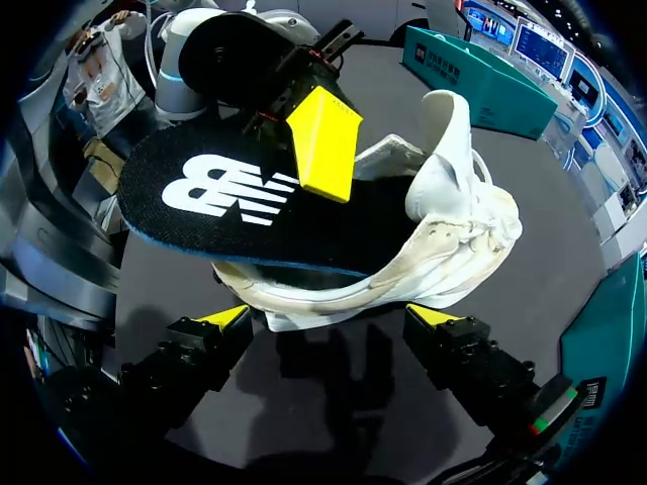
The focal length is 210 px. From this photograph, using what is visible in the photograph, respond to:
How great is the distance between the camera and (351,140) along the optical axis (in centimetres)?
8.7

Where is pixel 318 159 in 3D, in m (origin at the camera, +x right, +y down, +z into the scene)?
(-0.003, -0.028, 0.077)

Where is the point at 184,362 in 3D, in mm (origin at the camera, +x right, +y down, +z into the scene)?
(-48, 43, 50)

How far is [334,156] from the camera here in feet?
0.27

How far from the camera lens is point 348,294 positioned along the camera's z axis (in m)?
0.11

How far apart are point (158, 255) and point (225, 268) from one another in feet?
0.66

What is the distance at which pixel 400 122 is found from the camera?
0.31 meters

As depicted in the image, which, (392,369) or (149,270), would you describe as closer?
(392,369)

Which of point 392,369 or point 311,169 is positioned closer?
point 311,169

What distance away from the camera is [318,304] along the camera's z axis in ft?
0.35

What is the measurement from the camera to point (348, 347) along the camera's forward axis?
16.8cm

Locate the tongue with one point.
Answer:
[445, 152]

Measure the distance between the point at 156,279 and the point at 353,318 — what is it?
0.24m

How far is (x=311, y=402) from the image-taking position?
143mm

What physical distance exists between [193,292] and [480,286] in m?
0.31

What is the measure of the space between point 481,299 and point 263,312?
22.3cm

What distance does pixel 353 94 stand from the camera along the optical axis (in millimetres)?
360

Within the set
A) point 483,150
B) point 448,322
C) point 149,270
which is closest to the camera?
point 448,322
